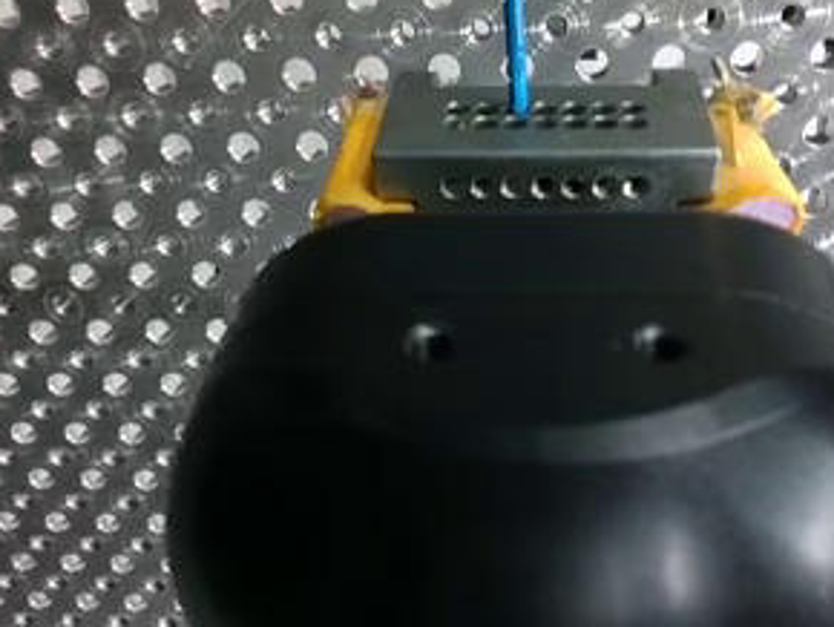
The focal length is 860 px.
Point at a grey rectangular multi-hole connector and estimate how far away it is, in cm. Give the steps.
Pixel: (611, 148)
Endpoints: (378, 142), (717, 142)
Apparent size = 717 - 378 = 339 px
Real size ≈ 4.6 cm
Depth = focal length · real size / apparent size = 860 · 4.6 / 339 = 11.7 cm
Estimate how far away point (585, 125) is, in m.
0.122
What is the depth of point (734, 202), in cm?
11.9
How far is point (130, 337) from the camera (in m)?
0.283
